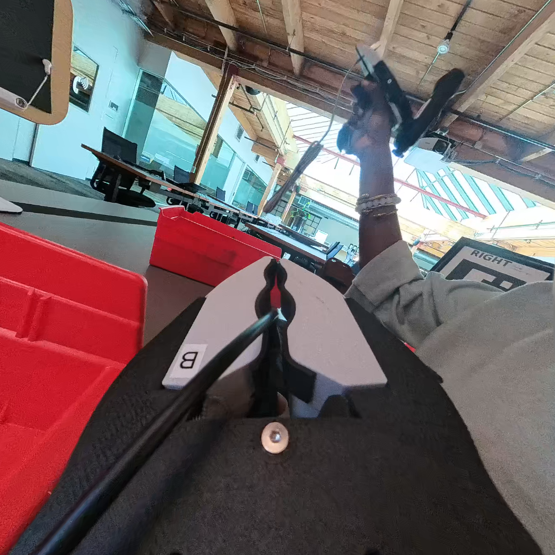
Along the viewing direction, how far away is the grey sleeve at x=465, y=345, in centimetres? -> about 30.4 cm
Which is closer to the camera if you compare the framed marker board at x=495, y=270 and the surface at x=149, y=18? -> the framed marker board at x=495, y=270
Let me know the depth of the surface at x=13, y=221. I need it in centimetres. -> about 34.5 cm
